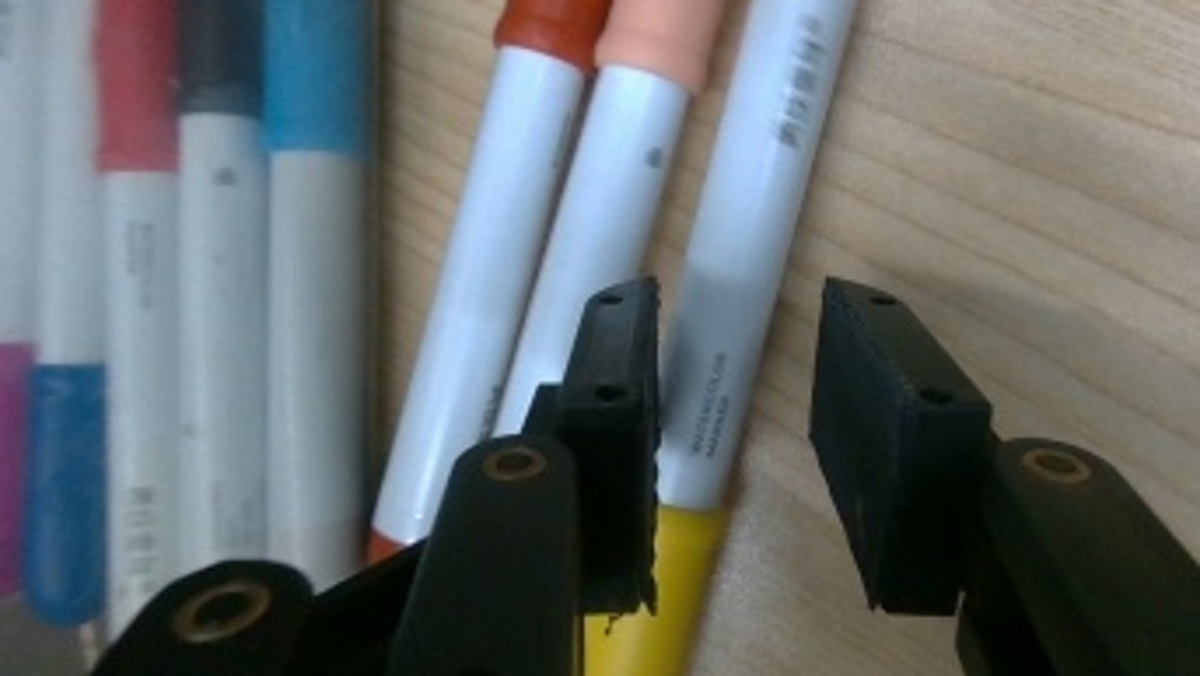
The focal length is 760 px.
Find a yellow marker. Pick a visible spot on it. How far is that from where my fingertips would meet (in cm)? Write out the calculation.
Where the fingertips would meet: pixel (723, 355), depth ≈ 11.2 cm
Yellow marker: pixel (760, 197), depth ≈ 10.9 cm
Ahead = object depth − fingertip depth = 10.9 − 11.2 = -0.3 cm
Right of the fingertips ≈ 0.5 cm
Down from the fingertips ≈ -2.3 cm
Total distance = √(ahead² + right² + down²) = √((-0.3)² + 0.5² + (-2.3)²) = 2.4 cm
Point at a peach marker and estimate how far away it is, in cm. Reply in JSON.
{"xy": [631, 155], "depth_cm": 11.4}
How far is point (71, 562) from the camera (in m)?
0.135
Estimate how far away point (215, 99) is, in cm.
12.7
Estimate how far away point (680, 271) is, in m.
0.126
